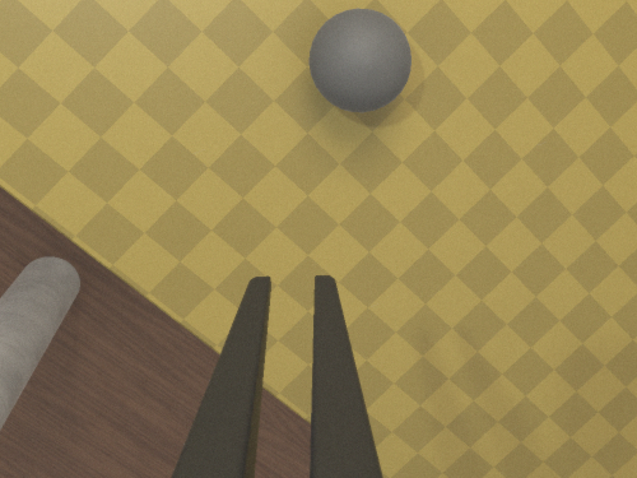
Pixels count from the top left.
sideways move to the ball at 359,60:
Right by 2.6 centimetres.
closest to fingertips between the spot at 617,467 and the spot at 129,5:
The spot at 129,5.
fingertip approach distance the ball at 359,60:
17.4 centimetres.
